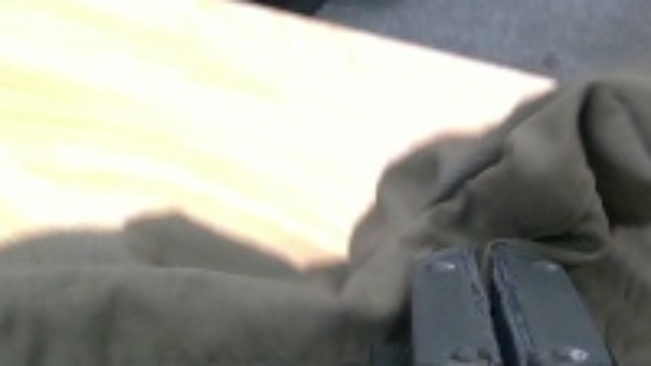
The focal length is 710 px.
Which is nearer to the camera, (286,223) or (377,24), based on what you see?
(286,223)

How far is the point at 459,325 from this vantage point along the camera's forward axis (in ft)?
0.28

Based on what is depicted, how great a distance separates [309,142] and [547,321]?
24.7cm

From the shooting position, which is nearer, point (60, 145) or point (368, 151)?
point (368, 151)

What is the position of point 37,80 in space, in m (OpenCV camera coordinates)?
(-0.151, -0.053, 0.411)

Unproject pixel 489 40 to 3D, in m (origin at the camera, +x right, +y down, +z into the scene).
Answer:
(0.312, -0.269, 1.355)

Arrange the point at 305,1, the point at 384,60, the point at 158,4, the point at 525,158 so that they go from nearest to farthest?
the point at 525,158
the point at 384,60
the point at 158,4
the point at 305,1

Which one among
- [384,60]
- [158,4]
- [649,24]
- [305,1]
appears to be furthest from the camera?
[305,1]

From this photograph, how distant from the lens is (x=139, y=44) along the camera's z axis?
41.1 centimetres

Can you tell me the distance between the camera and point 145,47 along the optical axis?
408 mm

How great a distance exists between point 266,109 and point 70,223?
0.10m

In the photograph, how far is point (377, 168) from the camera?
0.30 m

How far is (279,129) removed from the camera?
1.106ft

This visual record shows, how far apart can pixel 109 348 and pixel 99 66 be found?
9.07 inches

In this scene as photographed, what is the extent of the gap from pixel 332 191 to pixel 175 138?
0.09m

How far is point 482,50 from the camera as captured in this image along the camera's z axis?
1341 mm

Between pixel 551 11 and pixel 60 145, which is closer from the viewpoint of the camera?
pixel 60 145

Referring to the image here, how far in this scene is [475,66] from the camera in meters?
0.33

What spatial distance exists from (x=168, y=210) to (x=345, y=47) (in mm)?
122

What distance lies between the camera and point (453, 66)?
33.8cm

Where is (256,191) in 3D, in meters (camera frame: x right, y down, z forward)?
(-0.028, 0.004, 0.313)

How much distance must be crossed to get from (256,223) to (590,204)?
19.7 centimetres

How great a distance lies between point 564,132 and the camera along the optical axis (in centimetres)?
11.7
